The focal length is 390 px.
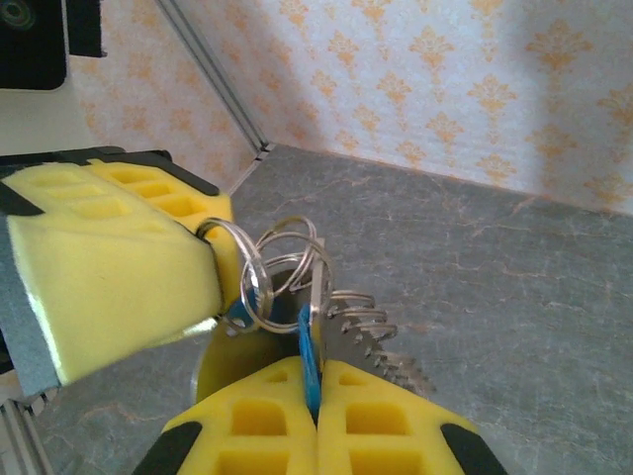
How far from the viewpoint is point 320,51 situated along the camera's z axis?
0.599m

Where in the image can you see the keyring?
(282, 259)

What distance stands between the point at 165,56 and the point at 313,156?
34.4cm

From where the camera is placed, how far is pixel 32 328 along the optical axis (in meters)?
0.078

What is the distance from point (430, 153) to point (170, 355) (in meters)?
0.537

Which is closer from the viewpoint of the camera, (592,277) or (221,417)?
(221,417)

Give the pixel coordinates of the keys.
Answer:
[368, 325]

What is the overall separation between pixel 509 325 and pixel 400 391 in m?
0.443

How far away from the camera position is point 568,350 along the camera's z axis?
41.7cm

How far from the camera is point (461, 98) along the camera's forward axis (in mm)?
507

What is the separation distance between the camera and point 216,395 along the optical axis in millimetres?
73

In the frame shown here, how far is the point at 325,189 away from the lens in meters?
0.732

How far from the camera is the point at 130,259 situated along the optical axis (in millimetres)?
71

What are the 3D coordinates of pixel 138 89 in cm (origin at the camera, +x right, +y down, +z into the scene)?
(-34.4, -27.4, 72.7)

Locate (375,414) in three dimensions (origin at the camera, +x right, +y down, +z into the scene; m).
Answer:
(0.010, 0.033, 0.071)

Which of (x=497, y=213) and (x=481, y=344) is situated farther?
(x=497, y=213)

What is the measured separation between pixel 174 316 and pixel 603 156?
531 millimetres

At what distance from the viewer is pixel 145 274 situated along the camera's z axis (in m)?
0.072

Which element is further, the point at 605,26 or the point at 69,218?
the point at 605,26
